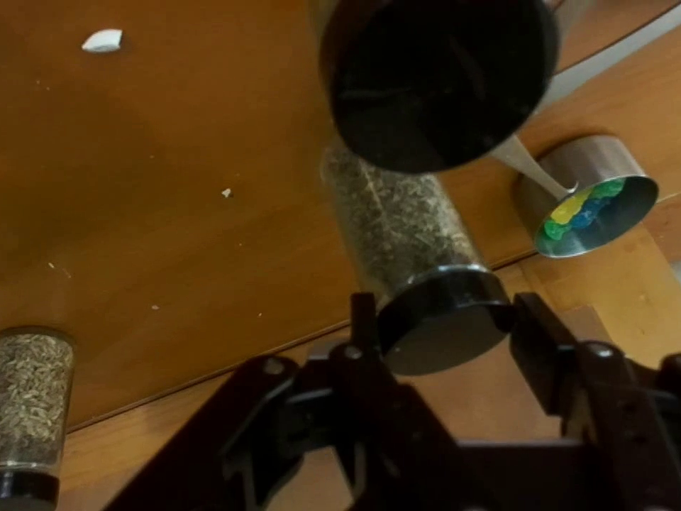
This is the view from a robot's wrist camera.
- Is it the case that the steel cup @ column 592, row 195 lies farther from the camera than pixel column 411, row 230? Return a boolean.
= True
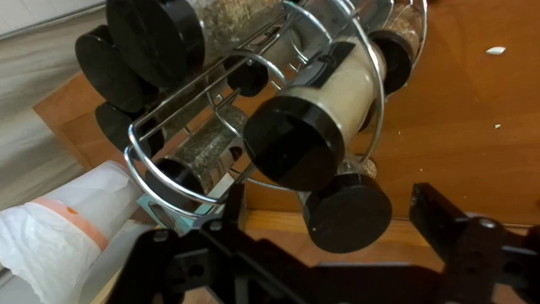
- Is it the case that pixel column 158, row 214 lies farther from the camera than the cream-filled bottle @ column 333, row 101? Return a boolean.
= True
